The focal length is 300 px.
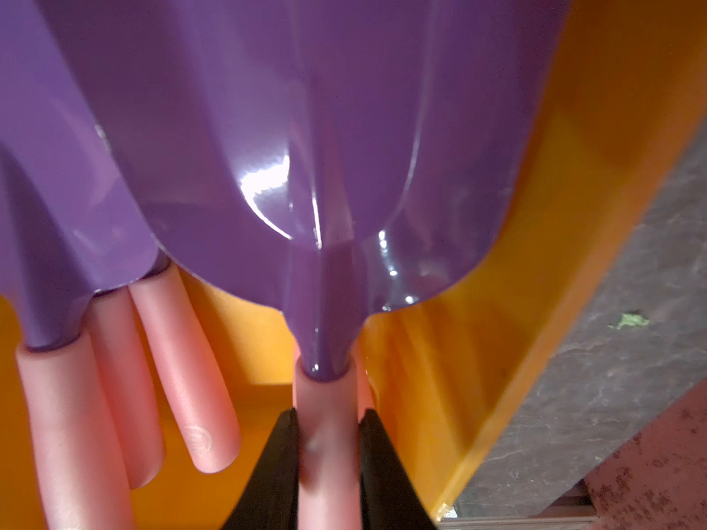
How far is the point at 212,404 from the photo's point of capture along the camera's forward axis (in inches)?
5.08

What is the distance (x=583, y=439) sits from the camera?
24.7 centimetres

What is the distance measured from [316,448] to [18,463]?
0.371ft

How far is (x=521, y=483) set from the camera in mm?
294

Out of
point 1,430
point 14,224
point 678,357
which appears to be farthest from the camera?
point 678,357

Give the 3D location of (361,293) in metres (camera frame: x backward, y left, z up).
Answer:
(-0.076, -0.002, -0.007)

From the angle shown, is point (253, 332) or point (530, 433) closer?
point (253, 332)

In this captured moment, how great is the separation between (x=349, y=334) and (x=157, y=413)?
110 mm

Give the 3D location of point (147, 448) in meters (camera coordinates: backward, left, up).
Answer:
(-0.123, 0.090, -0.075)

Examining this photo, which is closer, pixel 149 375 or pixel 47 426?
pixel 47 426

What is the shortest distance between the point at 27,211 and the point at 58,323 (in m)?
0.03

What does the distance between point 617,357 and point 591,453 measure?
12.7cm

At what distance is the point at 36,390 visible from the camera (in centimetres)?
8.4

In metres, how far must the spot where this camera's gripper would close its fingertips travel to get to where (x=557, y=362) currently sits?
0.15

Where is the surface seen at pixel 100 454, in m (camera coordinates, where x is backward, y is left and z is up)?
(-0.098, 0.090, -0.063)

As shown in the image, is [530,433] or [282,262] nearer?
[282,262]

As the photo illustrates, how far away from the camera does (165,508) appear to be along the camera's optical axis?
0.14m

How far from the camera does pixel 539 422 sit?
22.7 cm

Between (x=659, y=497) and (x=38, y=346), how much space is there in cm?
46.3

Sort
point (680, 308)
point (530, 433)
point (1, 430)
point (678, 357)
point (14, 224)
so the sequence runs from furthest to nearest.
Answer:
point (530, 433) > point (678, 357) > point (680, 308) > point (1, 430) > point (14, 224)

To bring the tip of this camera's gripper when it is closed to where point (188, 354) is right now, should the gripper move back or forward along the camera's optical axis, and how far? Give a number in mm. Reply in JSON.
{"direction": "forward", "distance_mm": 20}

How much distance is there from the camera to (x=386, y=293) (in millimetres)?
77

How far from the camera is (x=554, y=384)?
0.20 metres

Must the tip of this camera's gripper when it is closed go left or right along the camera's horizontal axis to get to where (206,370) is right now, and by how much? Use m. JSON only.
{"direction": "left", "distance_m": 0.055}

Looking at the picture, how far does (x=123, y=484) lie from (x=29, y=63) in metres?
0.13

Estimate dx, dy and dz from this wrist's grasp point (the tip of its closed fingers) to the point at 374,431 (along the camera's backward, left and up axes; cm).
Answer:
(1.2, -1.4, 0.6)

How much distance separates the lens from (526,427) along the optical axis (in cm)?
22.9
